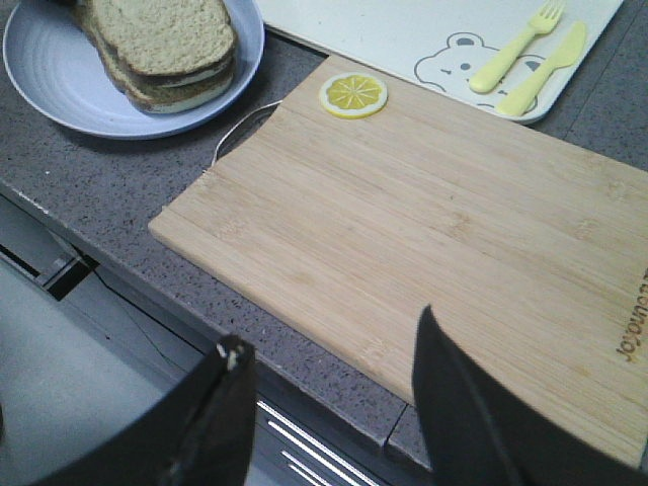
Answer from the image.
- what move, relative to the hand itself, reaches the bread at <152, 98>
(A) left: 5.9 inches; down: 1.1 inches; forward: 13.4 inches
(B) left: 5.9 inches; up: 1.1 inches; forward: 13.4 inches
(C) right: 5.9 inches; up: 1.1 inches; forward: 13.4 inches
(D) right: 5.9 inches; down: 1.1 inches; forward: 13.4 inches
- B
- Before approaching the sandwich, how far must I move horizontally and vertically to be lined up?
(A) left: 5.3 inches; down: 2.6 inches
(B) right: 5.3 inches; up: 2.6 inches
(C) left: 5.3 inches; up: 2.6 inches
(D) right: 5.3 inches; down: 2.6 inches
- C
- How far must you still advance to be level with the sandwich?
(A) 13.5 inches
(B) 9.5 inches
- A
